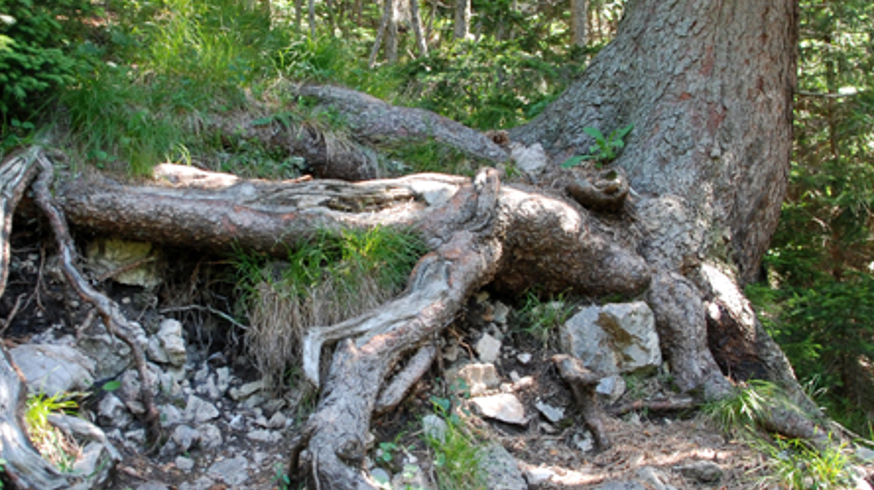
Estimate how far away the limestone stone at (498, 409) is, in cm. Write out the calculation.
Edges: (469, 401), (526, 417)
Real span ≈ 30.9 cm
Apparent span = √((526 − 469)² + (417 − 401)²) = 59 px
Focal length ≈ 980 px
Distance from the camera = focal length × real span / apparent span = 980 × 30.9 / 59 = 513.3 cm
